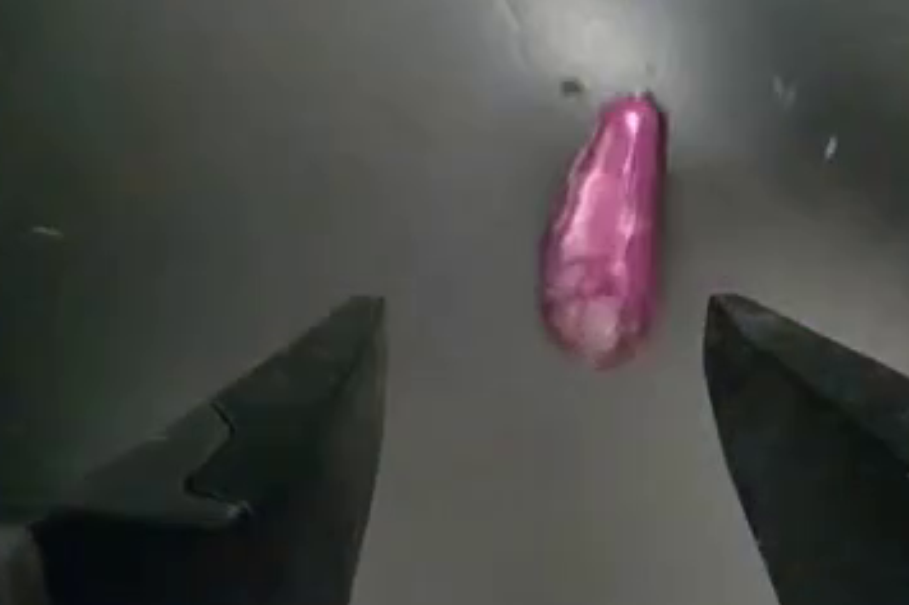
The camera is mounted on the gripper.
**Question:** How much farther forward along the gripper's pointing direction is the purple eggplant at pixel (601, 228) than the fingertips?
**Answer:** 6.0 cm forward.

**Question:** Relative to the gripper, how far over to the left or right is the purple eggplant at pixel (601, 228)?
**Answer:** Close to 1.2 cm to the right.

